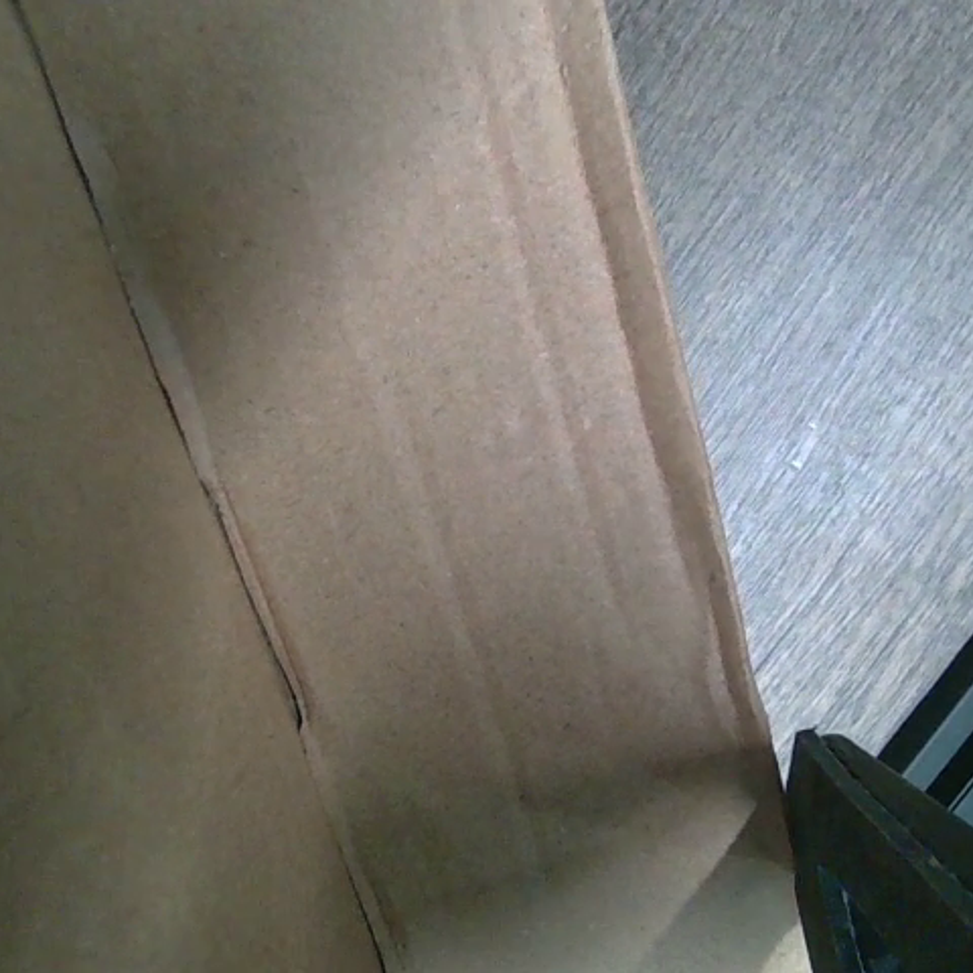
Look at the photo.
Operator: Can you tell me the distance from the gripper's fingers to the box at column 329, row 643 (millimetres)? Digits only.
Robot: 34
